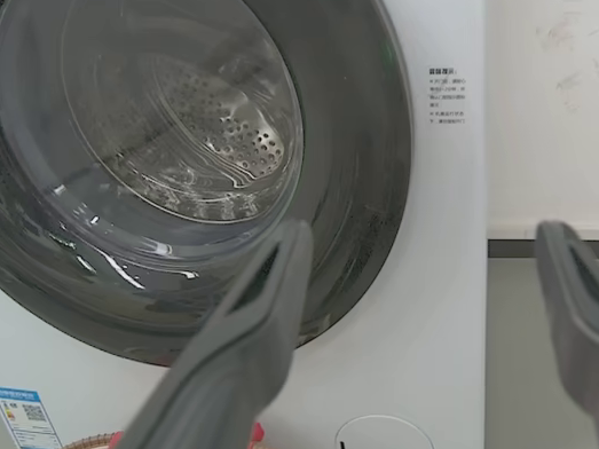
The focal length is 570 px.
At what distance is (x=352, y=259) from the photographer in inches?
19.11

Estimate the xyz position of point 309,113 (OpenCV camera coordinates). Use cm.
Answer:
(0.8, -9.1, 46.3)

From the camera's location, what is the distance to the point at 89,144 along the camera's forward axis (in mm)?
612

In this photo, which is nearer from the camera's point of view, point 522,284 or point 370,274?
point 370,274

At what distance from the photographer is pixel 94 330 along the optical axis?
61.7 centimetres

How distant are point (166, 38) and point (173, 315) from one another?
0.257 meters

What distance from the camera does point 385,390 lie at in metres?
0.599

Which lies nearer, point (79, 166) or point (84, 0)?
point (84, 0)

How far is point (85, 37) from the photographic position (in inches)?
21.58

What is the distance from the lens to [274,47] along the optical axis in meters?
0.486

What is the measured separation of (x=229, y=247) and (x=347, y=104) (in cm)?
21.4

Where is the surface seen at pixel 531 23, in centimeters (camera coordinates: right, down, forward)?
(40.2, -35.5, 92.3)

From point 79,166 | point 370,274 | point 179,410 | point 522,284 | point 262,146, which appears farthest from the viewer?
point 522,284

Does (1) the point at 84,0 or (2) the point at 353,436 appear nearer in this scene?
(1) the point at 84,0

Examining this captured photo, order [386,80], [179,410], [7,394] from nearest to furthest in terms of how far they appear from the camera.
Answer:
[179,410] < [386,80] < [7,394]

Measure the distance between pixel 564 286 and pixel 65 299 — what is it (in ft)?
1.954

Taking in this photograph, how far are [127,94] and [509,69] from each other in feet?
2.250

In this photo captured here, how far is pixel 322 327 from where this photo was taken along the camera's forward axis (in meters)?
0.524

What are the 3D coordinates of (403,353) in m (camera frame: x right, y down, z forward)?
(0.105, 0.130, 0.570)

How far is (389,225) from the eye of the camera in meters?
0.458

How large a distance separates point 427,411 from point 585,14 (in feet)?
2.377

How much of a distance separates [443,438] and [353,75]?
1.361 feet

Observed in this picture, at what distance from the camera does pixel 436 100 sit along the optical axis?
44.3cm
